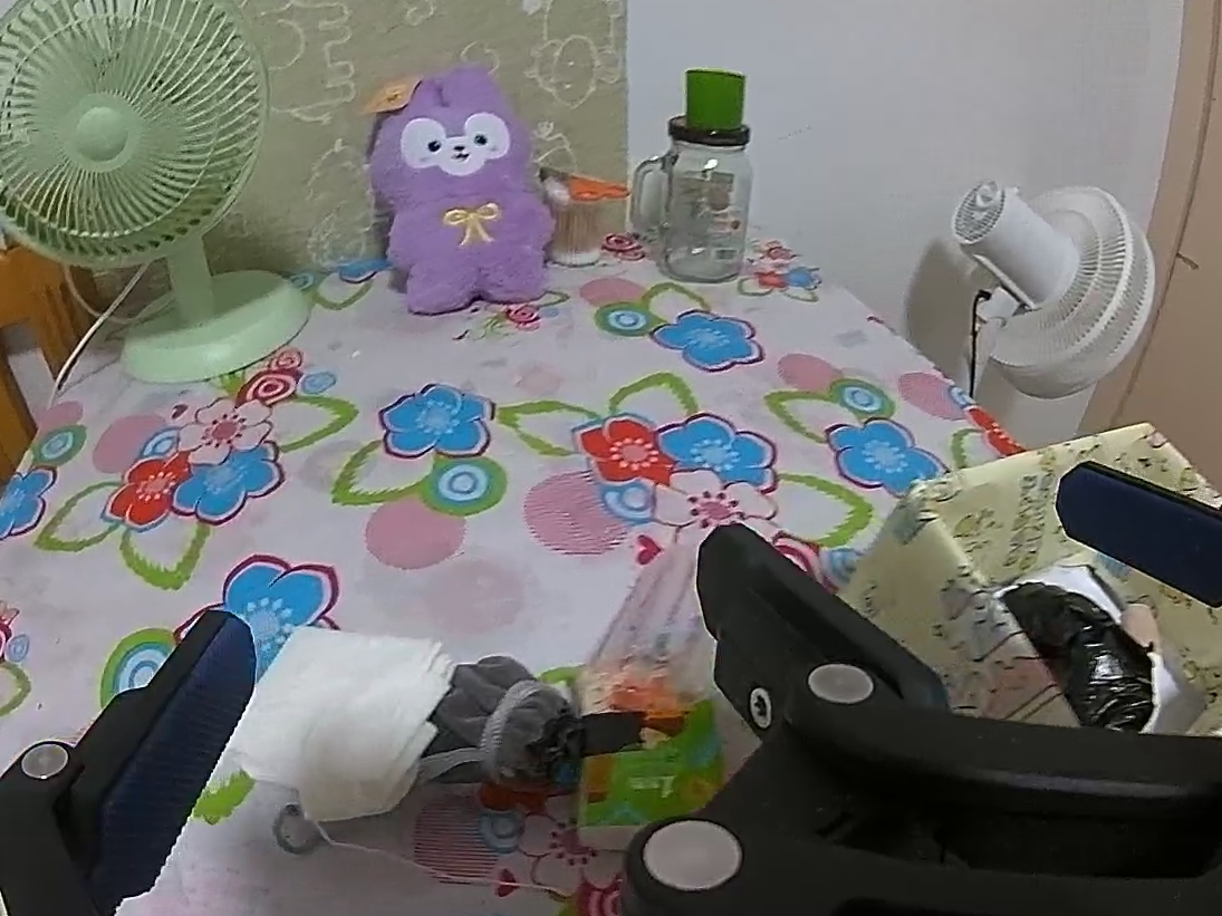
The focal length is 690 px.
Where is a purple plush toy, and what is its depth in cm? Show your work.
Pixel: (450, 158)
Endpoints: (390, 205), (532, 175)
Size in the image = √((532 − 390)² + (205 − 175)²) = 145 px
Physical size ≈ 12.0 cm
Distance from the camera = focal length × physical size / size in the image = 690 × 12.0 / 145 = 57.1 cm
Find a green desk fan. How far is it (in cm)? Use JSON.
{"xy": [115, 97], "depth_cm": 32.4}
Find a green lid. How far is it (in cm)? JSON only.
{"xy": [710, 93], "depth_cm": 50.1}
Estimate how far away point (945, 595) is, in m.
0.196
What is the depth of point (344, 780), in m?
0.203
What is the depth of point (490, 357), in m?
0.494
